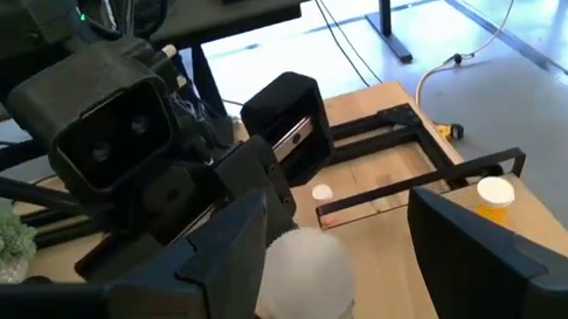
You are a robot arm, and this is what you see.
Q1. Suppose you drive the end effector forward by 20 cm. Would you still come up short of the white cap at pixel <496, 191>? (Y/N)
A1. N

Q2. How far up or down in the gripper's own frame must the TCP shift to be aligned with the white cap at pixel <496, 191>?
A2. The gripper should go 8.3 cm down.

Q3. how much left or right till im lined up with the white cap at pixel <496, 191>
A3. Something like 13.2 cm right.

